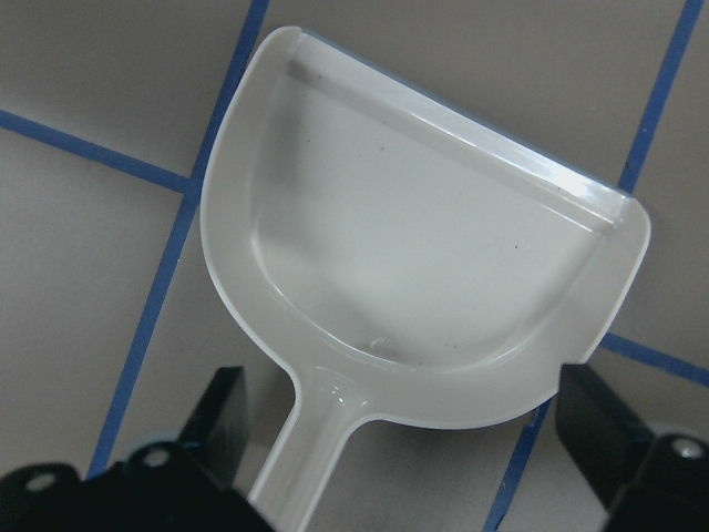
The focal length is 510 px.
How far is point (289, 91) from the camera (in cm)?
30.2
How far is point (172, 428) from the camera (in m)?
0.31
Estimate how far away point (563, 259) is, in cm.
30.2
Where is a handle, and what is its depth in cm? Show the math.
Position in the image: (330, 409)
Edges: (278, 435), (332, 466)
Apparent size = √((332 − 278)² + (466 − 435)²) = 62 px
True size ≈ 3.5 cm
Distance from the camera = focal length × true size / apparent size = 510 × 3.5 / 62 = 28.8 cm
